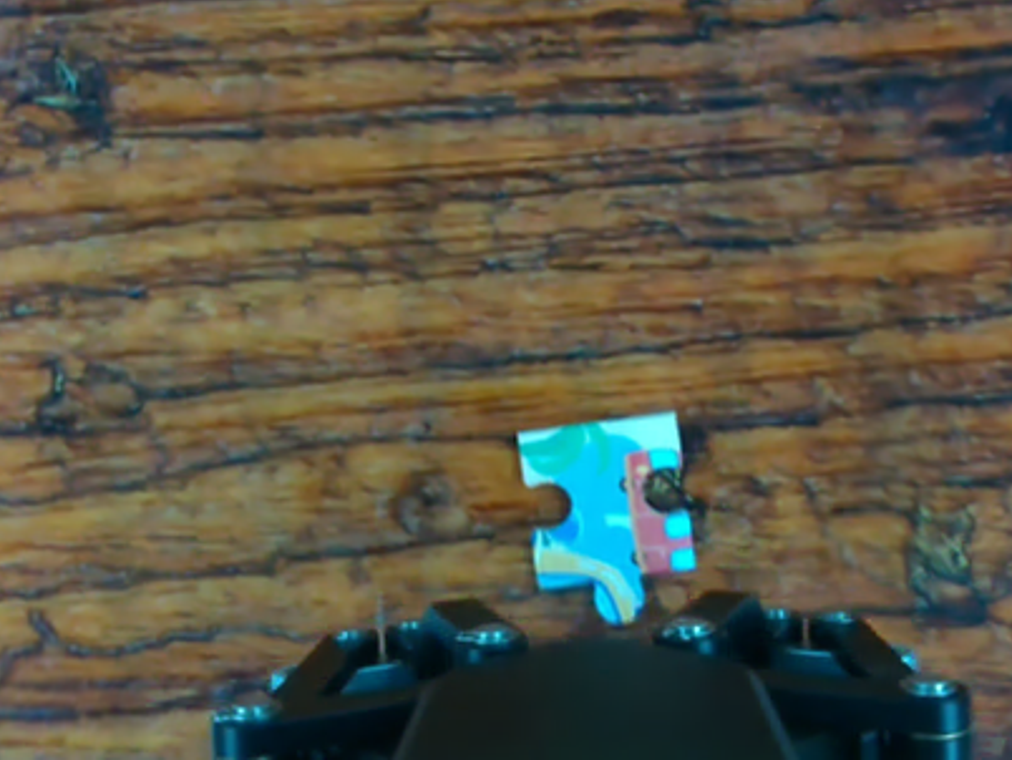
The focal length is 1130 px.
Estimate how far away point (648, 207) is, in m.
0.292
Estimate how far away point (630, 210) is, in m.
0.292
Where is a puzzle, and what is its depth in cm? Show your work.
Position in the image: (615, 459)
Edges: (597, 424), (623, 621)
Apparent span = sqrt((623 - 597)**2 + (621 - 424)**2) = 199 px
Actual span ~ 5.2 cm
Depth = focal length * actual span / apparent span = 1130 * 5.2 / 199 = 29.5 cm
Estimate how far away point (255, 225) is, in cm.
29.0
